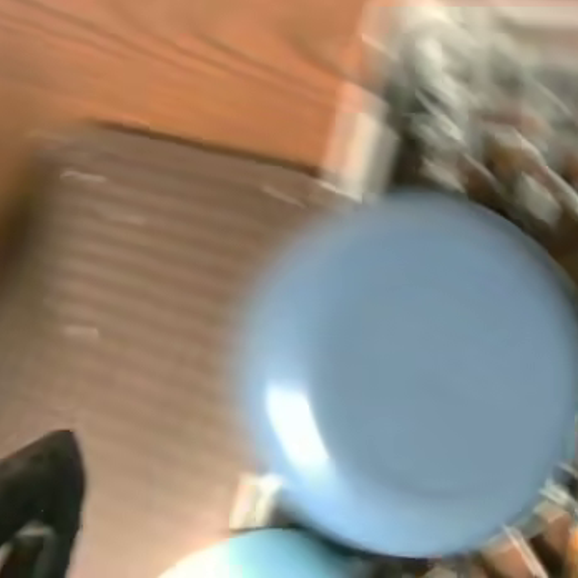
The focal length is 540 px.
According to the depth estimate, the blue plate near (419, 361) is 260 millimeters from the camera.
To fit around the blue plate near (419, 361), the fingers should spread 178 millimeters.
